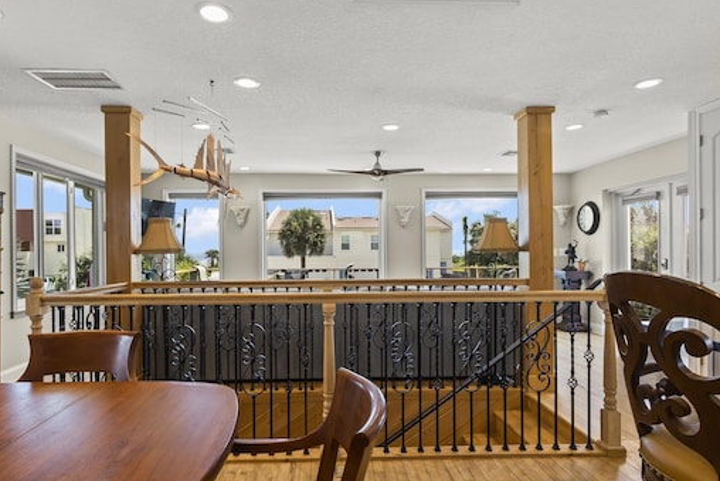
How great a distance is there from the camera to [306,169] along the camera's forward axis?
25.1ft

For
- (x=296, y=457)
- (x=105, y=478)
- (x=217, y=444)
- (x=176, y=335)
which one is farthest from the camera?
(x=176, y=335)

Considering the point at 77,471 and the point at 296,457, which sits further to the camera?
the point at 296,457

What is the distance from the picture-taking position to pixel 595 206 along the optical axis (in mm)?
7469

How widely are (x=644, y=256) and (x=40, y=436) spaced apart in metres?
7.23

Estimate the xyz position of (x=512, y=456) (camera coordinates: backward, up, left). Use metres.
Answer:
(-2.61, -1.18, -0.83)

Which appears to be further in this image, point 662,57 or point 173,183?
point 173,183

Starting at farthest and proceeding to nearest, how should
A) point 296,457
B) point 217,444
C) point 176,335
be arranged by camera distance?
point 176,335 > point 296,457 > point 217,444

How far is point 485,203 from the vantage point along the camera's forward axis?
28.0 feet

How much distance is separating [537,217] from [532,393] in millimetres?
1567

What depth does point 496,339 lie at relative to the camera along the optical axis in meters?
4.06

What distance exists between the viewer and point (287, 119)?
15.7 ft

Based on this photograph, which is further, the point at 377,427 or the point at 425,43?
the point at 425,43

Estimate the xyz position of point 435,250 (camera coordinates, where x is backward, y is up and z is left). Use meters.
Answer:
(-8.29, -0.18, -1.29)

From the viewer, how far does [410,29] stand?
2.85 m

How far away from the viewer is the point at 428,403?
4.04m

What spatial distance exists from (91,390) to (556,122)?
4908mm

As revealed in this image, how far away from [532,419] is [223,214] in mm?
5800

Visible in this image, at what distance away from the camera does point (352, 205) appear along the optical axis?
8290 mm

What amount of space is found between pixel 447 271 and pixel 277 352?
4966 millimetres

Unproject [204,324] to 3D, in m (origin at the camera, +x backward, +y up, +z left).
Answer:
(-3.78, -0.68, 1.27)

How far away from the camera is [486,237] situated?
4.50 metres

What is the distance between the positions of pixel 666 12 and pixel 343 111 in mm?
2561
